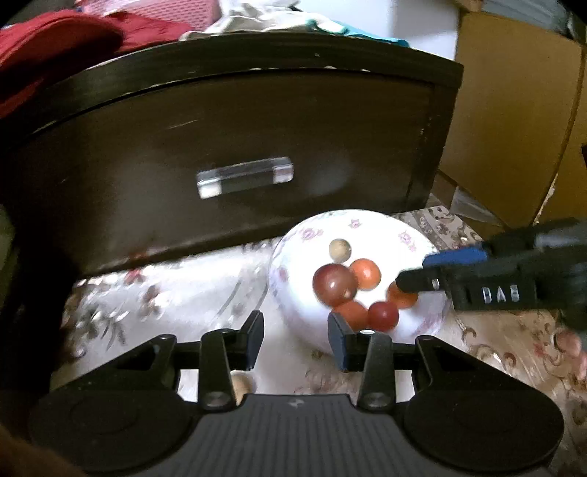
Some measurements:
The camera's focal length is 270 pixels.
Let me know the depth of point (x=328, y=295). A rough figure will do.

0.23 meters

Of point (x=475, y=299) and point (x=288, y=182), which one is farther from the camera?

point (x=288, y=182)

distance camera point (x=287, y=157)
A rough figure will do.

0.26 meters

Estimate the camera's range to point (x=410, y=326). A rough figure will do.

0.23 meters

So how far away from us is point (x=335, y=135) in this picture? A rough figure will do.

0.26 meters

Work out how far point (x=313, y=327) is from the camera's viewpoint. A rough figure will do.

0.23 meters

